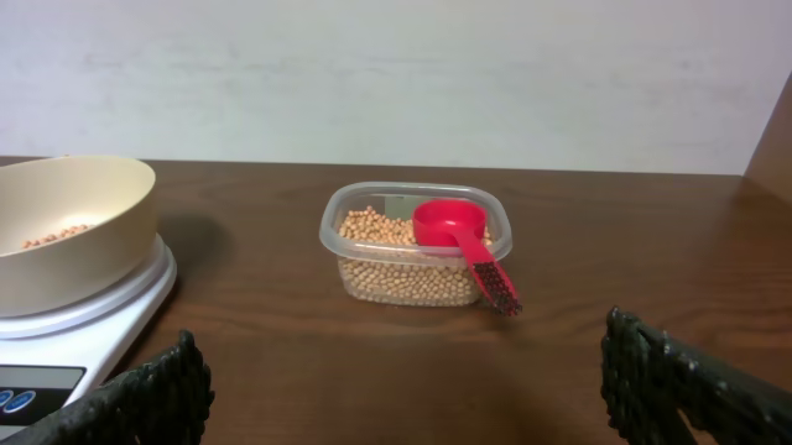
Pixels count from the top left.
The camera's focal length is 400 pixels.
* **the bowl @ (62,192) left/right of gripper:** left
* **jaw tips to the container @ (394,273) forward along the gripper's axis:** 0.21m
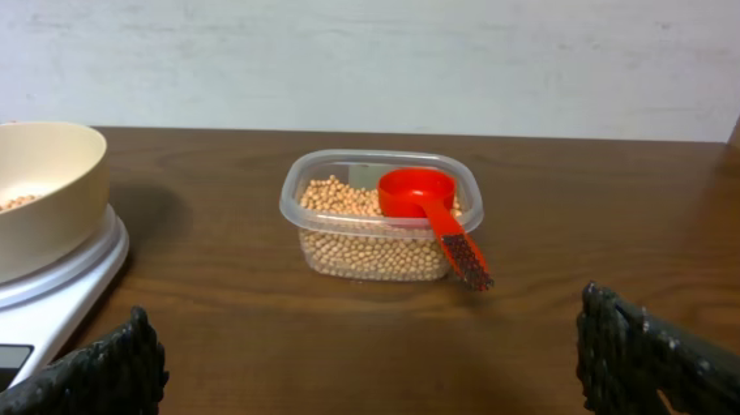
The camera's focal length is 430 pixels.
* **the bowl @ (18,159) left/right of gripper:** left
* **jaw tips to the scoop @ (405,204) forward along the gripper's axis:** 0.23m
